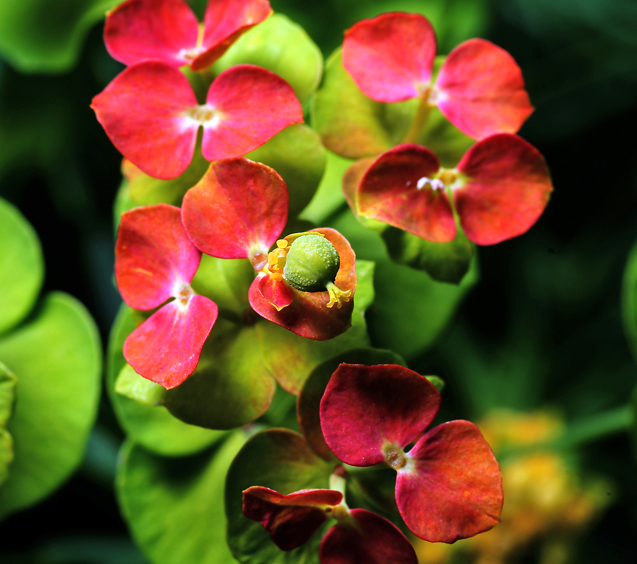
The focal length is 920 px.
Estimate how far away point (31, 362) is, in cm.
9.4
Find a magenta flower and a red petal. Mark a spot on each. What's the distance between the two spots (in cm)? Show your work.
Magenta flower: at (457, 82), depth ≈ 8.0 cm
Red petal: at (450, 485), depth ≈ 6.9 cm
Gap across the image ≈ 3.3 cm
Depth gap = 8.0 − 6.9 = 1.1 cm
Total distance = √(gap across the image² + depth gap²) = √(3.3² + 1.1²) = 3.5 cm
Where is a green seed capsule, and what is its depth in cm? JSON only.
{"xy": [311, 263], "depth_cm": 6.3}
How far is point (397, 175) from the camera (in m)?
0.074
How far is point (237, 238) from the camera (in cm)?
6.9
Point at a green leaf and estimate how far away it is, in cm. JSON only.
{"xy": [148, 416], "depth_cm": 8.4}
